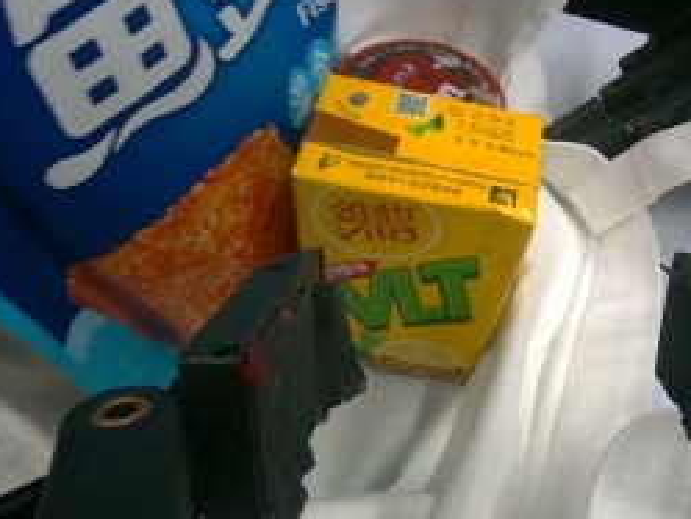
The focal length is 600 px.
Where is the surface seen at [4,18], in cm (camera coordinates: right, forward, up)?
(-5.2, 10.3, 3.7)

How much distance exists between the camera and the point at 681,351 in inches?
3.49

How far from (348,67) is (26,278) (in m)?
0.135

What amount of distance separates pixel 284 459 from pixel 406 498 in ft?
0.305

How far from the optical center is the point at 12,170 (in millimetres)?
118

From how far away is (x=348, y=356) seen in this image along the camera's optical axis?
0.354ft

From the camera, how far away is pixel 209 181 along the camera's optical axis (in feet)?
0.514

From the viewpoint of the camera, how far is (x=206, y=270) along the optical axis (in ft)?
0.566

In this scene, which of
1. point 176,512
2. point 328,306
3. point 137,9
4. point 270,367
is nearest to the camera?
point 176,512

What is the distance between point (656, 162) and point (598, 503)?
14.5 centimetres

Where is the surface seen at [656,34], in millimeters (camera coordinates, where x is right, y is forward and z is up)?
(149, 273, 109)

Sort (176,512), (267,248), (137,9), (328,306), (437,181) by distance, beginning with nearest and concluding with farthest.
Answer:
1. (176,512)
2. (328,306)
3. (137,9)
4. (437,181)
5. (267,248)

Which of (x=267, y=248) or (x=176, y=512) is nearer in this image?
(x=176, y=512)

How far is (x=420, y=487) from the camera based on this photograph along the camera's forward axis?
6.74 inches

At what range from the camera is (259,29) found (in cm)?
15.7

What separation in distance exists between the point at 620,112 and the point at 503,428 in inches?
6.65

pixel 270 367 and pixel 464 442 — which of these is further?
pixel 464 442

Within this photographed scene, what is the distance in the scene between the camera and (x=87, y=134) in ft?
0.407

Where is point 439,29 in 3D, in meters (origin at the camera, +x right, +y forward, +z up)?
(0.044, 0.279, 0.107)

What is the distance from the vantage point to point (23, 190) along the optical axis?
0.403 ft

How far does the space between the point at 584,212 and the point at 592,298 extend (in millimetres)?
48

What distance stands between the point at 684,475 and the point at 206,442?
3.85 inches

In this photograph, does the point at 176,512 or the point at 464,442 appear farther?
the point at 464,442
